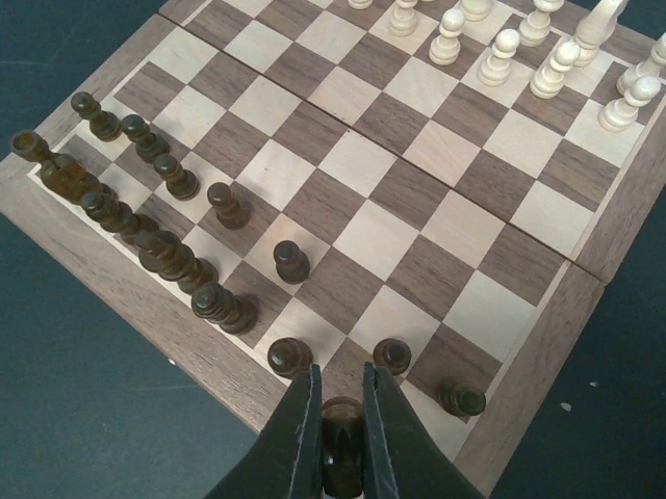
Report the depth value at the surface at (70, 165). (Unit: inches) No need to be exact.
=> approximately 7 in
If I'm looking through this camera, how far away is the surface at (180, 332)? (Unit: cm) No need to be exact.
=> approximately 19 cm
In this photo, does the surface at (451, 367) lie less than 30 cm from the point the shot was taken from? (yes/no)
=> yes
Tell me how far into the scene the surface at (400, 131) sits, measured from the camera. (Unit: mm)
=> approximately 211 mm
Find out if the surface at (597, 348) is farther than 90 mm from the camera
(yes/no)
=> yes
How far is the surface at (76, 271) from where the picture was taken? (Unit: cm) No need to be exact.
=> approximately 20 cm
